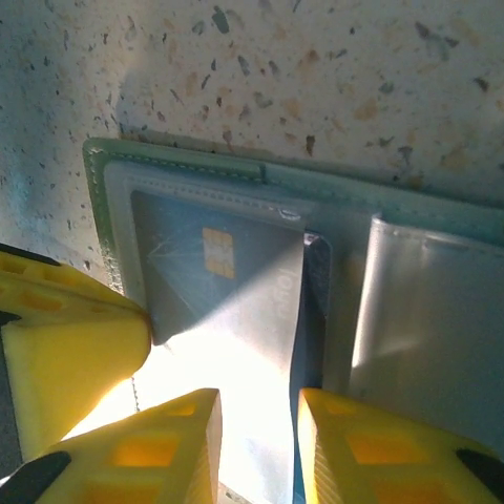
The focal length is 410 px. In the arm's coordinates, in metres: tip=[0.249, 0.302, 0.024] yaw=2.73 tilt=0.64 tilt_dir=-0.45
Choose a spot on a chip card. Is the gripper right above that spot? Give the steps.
Chip card: pixel (215, 277)
Where the gripper would land: (275, 393)
Error right in the picture ≈ -0.015 m
Error up in the picture ≈ 0.027 m
Picture right, in the arm's axes = (cos(yaw), sin(yaw)) = (cos(2.73), sin(2.73)) = (-0.916, 0.400)
Picture up, in the arm's axes = (-sin(yaw), cos(yaw)) = (-0.400, -0.916)
Move = error right × picture right + error up × picture up = -0.015 × (-0.916, 0.400) + 0.027 × (-0.400, -0.916) = (0.003, -0.031) m
New position = tip + move = (0.249, 0.302) + (0.003, -0.031) = (0.252, 0.271) m
Length of the move = √(0.003² + (-0.031)²) = 0.031 m
Lined up (within 0.02 m)? 0.031 ≥ 0.02, so no
